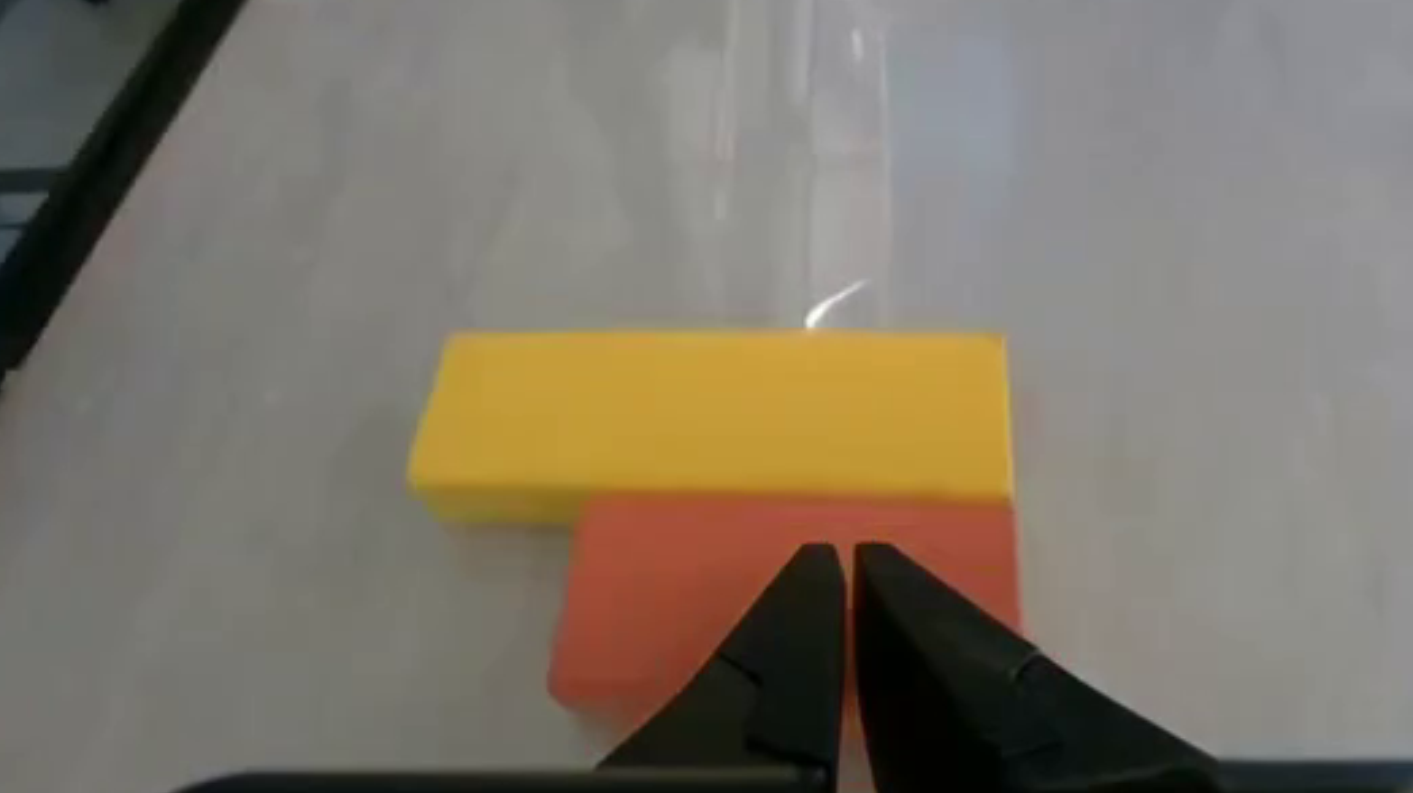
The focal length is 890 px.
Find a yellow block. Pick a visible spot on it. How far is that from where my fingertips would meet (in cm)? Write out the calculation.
Where the fingertips would meet: pixel (864, 591), depth ~ 10.9 cm
Yellow block: pixel (572, 415), depth ~ 13.2 cm
Forward = object depth - fingertip depth = 13.2 - 10.9 = 2.3 cm
Right of the fingertips ~ -4.1 cm
Down from the fingertips ~ -2.2 cm
Straight-line distance = sqrt(forward**2 + right**2 + down**2) = sqrt(2.3**2 + (-4.1)**2 + (-2.2)**2) = 5.2 cm
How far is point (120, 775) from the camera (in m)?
0.125
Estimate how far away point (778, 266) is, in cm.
16.4
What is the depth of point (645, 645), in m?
0.112
